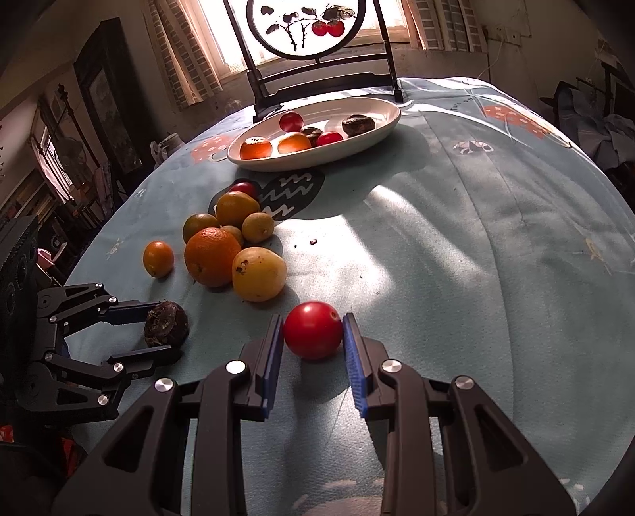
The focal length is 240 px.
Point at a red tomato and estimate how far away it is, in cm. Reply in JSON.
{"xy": [313, 329], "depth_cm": 11.1}
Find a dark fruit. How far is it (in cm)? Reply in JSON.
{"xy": [166, 327], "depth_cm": 14.8}
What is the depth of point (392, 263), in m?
0.15
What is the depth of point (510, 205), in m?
0.14
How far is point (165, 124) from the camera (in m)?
1.27
